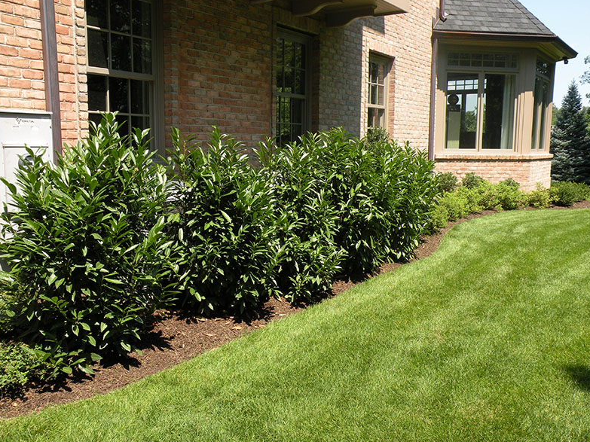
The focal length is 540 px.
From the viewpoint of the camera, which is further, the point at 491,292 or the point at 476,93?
the point at 476,93

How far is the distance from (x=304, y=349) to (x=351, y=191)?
238 cm

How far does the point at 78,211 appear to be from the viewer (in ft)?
11.9

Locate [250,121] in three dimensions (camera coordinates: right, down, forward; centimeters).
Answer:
(-66, -148, 814)

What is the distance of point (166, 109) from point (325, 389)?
445cm

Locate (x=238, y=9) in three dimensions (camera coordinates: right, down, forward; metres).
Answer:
(-0.79, -2.97, 7.64)

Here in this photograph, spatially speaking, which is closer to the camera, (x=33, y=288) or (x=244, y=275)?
(x=33, y=288)

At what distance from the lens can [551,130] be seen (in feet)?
74.8

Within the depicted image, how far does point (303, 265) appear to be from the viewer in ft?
18.7

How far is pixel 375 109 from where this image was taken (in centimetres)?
1201

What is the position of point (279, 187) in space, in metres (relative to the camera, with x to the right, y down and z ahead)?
(-0.17, -0.35, 5.69)

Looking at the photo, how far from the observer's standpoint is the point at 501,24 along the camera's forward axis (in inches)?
542

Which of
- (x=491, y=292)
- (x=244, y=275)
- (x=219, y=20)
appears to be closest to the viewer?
(x=244, y=275)

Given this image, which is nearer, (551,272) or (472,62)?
(551,272)

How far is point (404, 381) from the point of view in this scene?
153 inches

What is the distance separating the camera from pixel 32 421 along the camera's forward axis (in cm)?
325

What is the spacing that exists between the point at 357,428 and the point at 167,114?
4.87 metres

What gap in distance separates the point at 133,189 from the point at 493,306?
3.74 metres

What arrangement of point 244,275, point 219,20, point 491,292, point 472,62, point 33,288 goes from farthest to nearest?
point 472,62
point 219,20
point 491,292
point 244,275
point 33,288

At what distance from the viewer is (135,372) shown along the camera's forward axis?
401cm

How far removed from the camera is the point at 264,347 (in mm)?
4496

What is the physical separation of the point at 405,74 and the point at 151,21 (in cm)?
722

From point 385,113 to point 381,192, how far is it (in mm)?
6007
